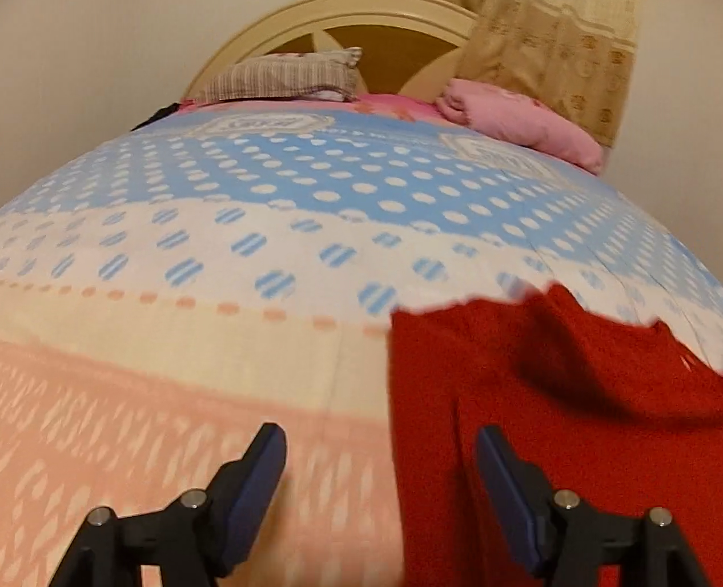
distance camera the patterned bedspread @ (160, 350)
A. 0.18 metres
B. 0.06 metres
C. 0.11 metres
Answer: A
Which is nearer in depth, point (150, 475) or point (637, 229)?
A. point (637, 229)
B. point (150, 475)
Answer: B
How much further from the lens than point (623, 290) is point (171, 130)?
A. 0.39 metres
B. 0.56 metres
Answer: A
